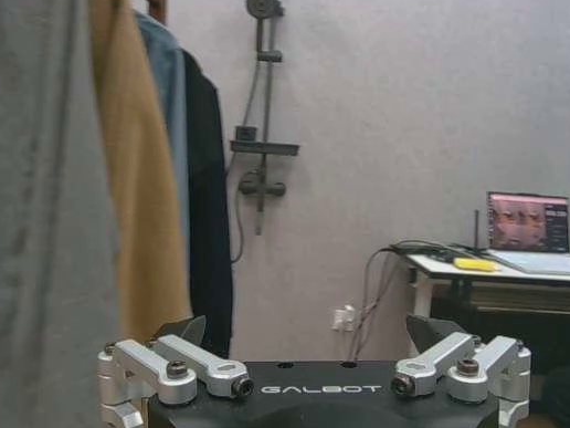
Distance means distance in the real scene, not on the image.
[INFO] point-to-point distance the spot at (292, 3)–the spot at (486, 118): 3.1 feet.
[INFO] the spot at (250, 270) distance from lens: 6.2 feet.
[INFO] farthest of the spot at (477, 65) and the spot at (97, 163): The spot at (477, 65).
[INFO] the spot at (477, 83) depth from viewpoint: 6.0 feet.
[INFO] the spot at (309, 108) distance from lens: 6.0 feet.
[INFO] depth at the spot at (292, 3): 5.8 feet.
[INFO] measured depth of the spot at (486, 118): 6.0 feet.
